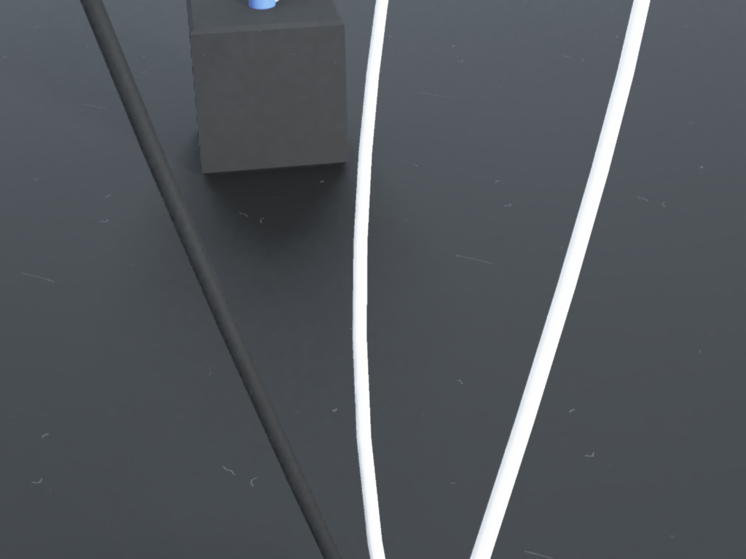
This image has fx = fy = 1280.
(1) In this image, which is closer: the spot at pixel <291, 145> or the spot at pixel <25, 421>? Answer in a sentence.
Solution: The spot at pixel <25, 421> is closer.
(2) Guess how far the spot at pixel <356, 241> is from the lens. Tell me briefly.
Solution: Estimated at 30.2 cm.
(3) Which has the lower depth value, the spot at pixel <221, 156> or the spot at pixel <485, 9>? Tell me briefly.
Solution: Should be the spot at pixel <221, 156>.
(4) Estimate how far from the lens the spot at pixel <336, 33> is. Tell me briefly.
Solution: Close to 58.0 cm.
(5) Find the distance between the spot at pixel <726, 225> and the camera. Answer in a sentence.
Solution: The depth is 55.8 cm.
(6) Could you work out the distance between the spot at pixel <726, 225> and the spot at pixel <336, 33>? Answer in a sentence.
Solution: My estimate is 19.3 cm.
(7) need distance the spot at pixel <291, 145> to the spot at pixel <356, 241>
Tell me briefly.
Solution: roughly 30.9 cm
